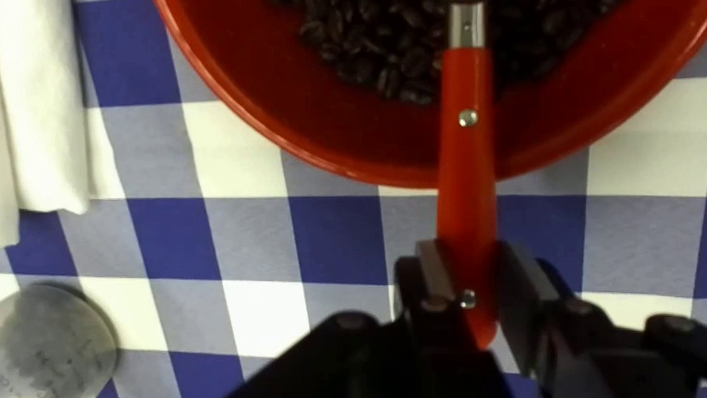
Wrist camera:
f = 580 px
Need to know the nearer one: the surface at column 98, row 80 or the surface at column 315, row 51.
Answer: the surface at column 315, row 51
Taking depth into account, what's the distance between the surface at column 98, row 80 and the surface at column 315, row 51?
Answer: 10.4 cm
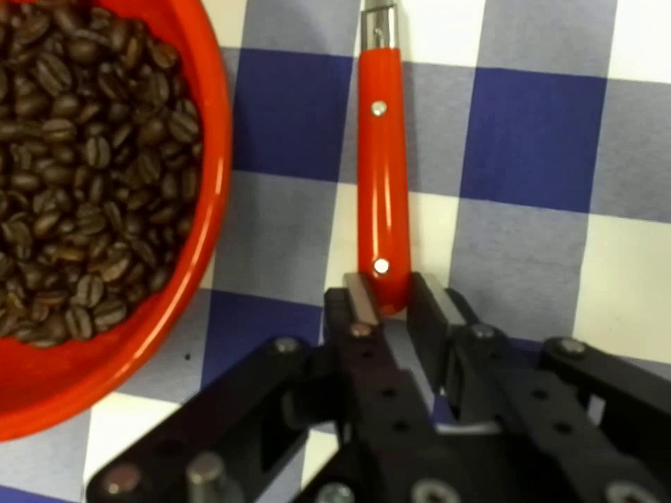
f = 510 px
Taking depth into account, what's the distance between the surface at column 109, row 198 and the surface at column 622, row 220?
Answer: 16.4 cm
